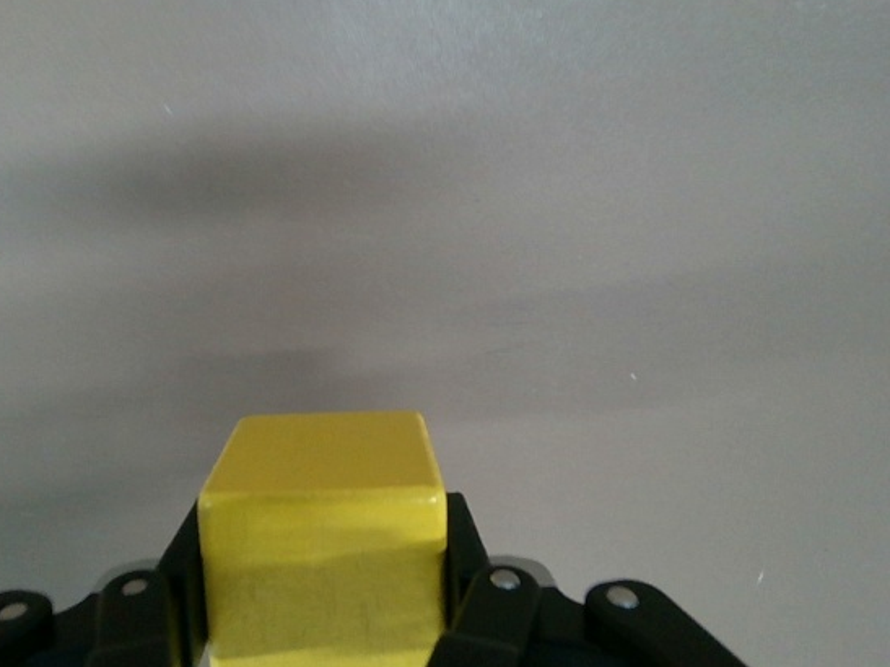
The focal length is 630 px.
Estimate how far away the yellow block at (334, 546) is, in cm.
12.4
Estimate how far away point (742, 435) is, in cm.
26.6
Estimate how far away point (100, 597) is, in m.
0.11
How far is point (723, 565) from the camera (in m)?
0.29
